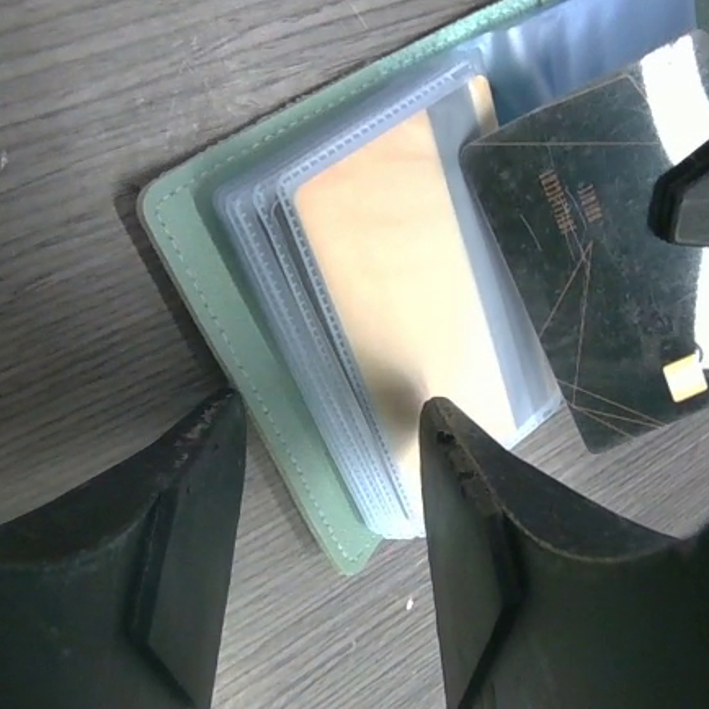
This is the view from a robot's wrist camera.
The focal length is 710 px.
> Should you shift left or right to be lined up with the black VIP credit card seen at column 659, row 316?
Right.
